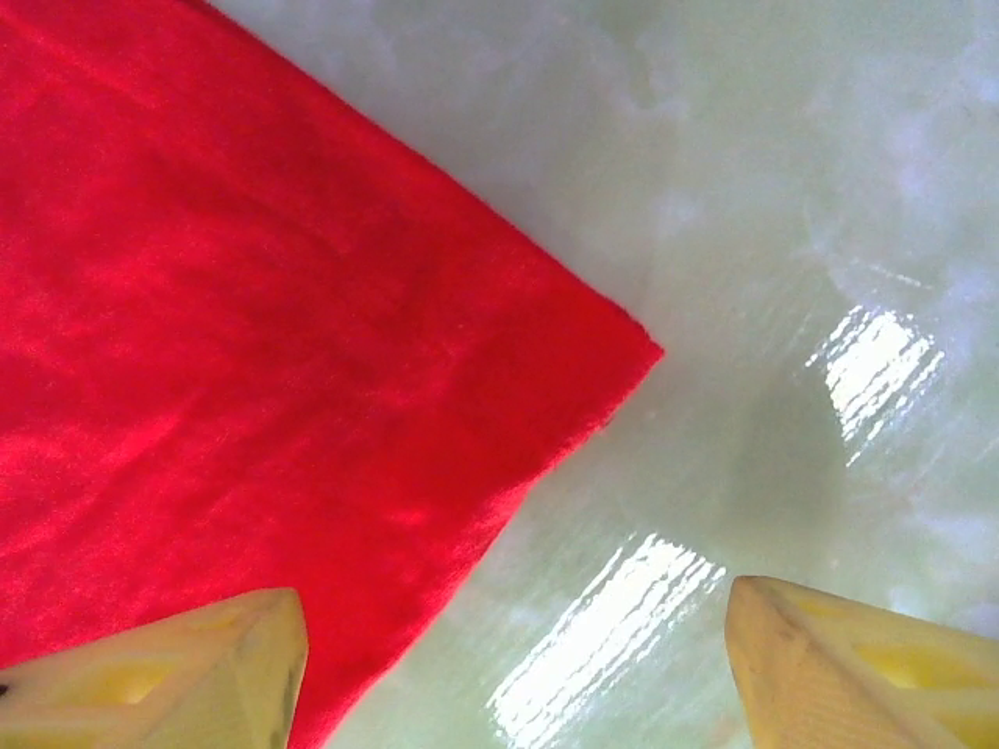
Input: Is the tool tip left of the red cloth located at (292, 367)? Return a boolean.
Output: False
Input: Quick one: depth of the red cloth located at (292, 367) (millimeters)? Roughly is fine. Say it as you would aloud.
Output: One hundred fifteen millimetres
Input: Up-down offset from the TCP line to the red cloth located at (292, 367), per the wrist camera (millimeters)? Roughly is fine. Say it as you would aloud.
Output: Up by twenty-five millimetres
